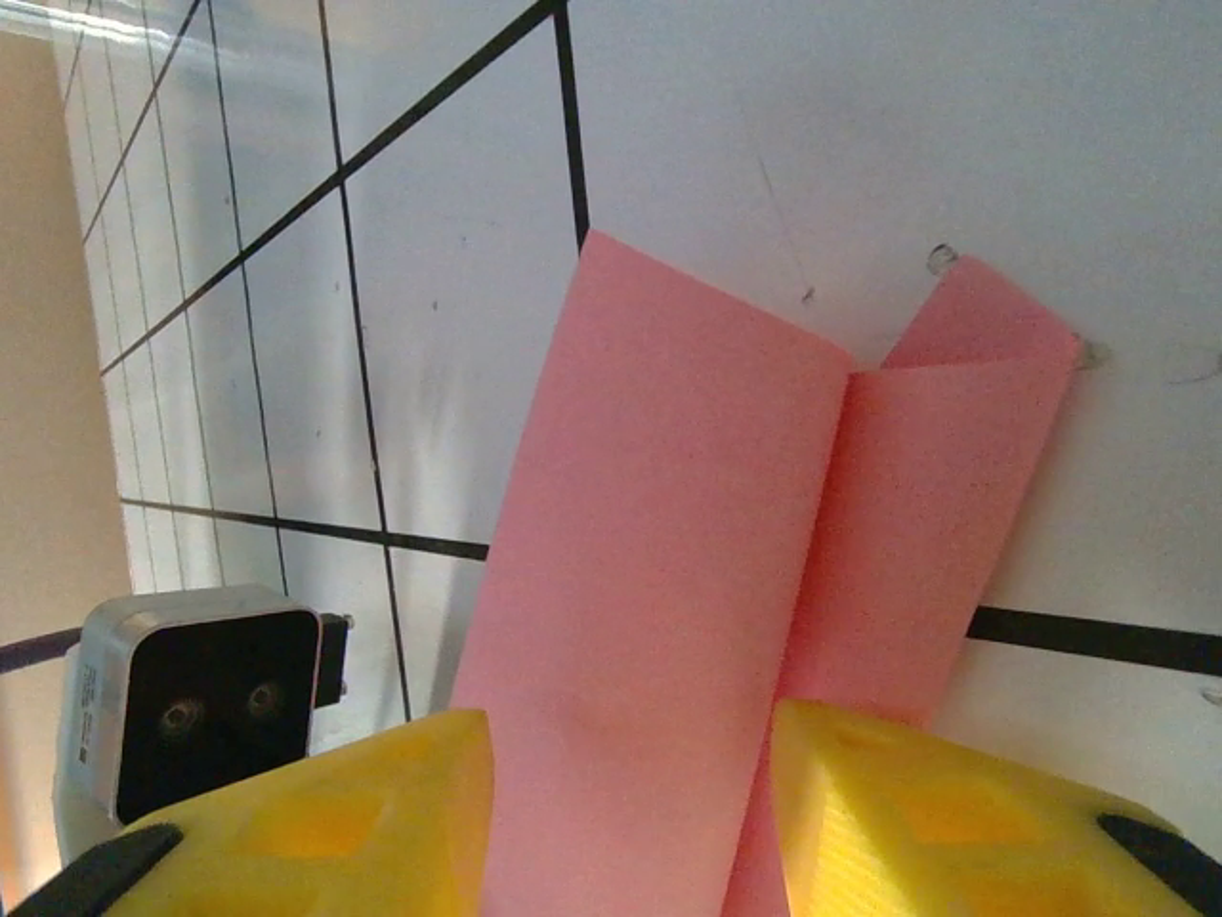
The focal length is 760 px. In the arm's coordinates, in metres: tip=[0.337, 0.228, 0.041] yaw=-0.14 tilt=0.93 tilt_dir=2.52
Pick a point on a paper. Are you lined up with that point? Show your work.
Paper: pixel (655, 553)
Spot straight below the gripper: (671, 727)
Gap right in the image ≈ 0.000 m
Gap up in the image ≈ 0.023 m
Image right, in the arm's axes = (cos(yaw), sin(yaw)) = (cos(-0.14), sin(-0.14)) = (0.990, -0.140)
Image up, in the arm's axes = (-sin(yaw), cos(yaw)) = (0.140, 0.990)
Move = gap right * image right + gap up * image up = 0.000 * (0.990, -0.140) + 0.023 * (0.140, 0.990) = (0.003, 0.023) m
Target = tip + move = (0.337, 0.228) + (0.003, 0.023) = (0.340, 0.251) m
Length of the move = sqrt(0.003^2 + 0.023^2) = 0.023 m
Lined up (within 0.02 m)? 0.023 >= 0.02, so no
